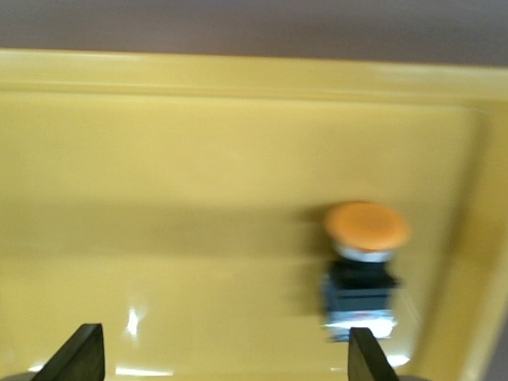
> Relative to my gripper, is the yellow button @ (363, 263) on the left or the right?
Right.
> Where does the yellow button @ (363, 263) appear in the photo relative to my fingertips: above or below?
Above.
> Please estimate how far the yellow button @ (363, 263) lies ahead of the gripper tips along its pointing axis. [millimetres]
About 59 millimetres.
